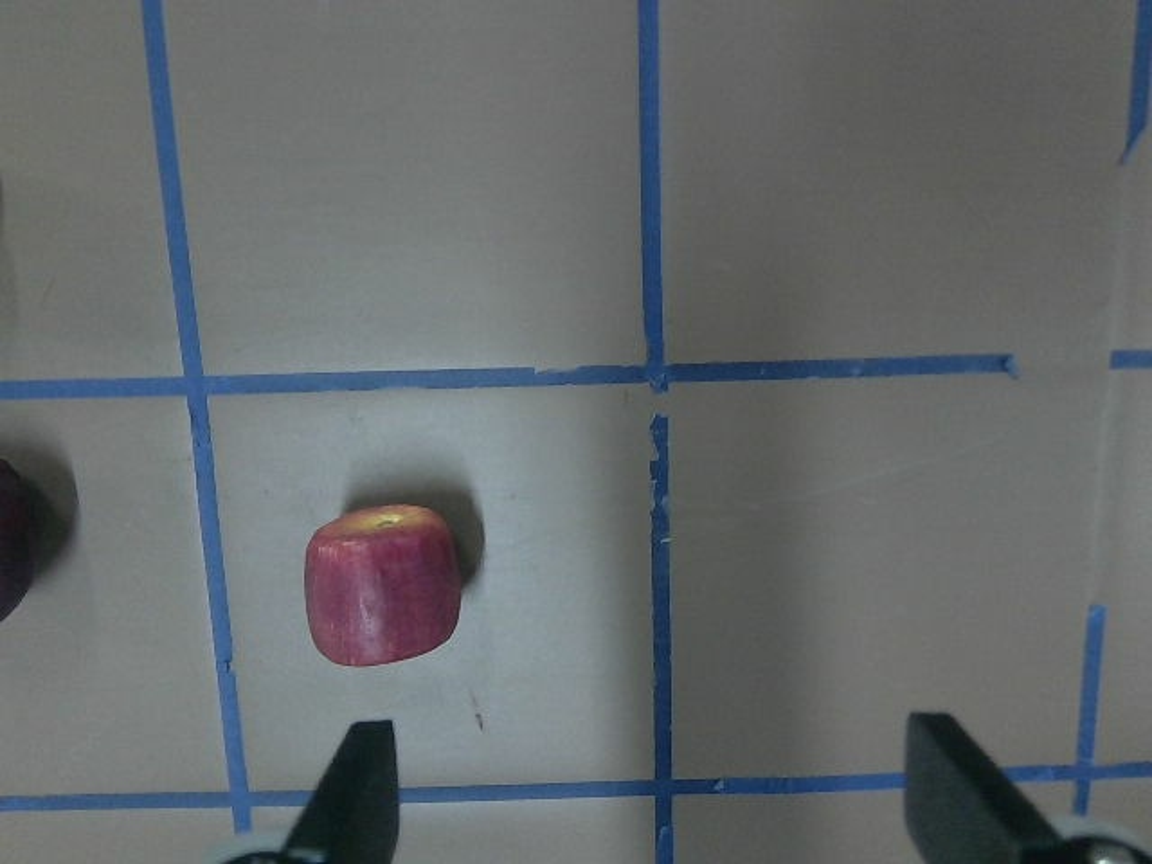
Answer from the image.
<question>How far away does the apple at pixel (382, 571) sit from the point where this was shot? No need to be exact. Use a full sentence.</question>
<answer>The distance from the camera to the apple at pixel (382, 571) is 38 centimeters.</answer>
<question>how wide is the apple at pixel (382, 571), more than 3 centimeters? Write 1 for yes and 0 for no.</question>
<answer>1</answer>
